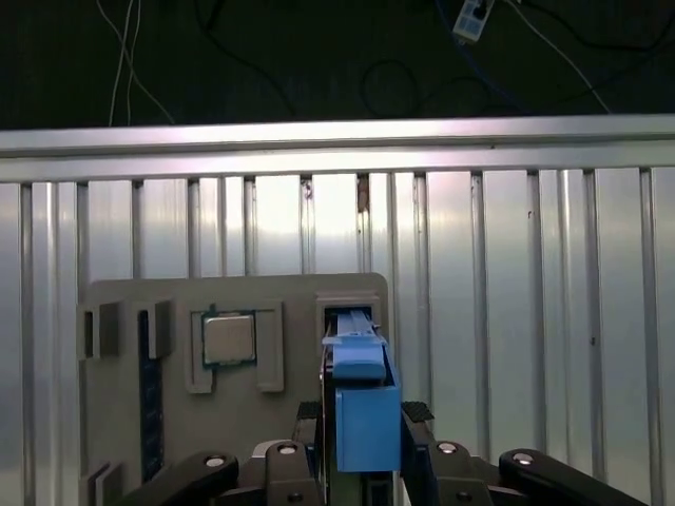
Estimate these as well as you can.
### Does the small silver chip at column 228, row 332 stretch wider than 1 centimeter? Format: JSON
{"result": true}

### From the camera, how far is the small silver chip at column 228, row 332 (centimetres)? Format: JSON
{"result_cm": 27.5}

